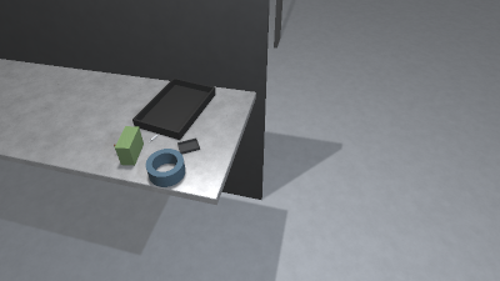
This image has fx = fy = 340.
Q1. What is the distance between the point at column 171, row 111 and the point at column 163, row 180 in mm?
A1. 350 millimeters

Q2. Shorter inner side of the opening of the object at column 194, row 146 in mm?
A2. 43 millimeters

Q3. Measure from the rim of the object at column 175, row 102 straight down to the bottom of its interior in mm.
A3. 29 millimeters

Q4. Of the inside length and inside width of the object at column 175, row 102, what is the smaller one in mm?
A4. 177 millimeters

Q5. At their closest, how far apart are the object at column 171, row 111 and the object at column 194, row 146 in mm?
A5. 20 millimeters

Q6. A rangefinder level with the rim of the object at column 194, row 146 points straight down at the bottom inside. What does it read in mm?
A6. 10 millimeters

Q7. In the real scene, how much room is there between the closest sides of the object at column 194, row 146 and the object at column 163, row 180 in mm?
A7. 24 millimeters

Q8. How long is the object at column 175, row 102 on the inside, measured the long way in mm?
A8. 270 millimeters

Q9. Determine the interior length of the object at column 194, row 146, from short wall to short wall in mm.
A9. 62 millimeters

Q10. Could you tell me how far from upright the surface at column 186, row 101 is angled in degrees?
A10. 90 degrees

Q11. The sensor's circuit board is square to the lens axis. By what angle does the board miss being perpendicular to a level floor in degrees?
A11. 44 degrees

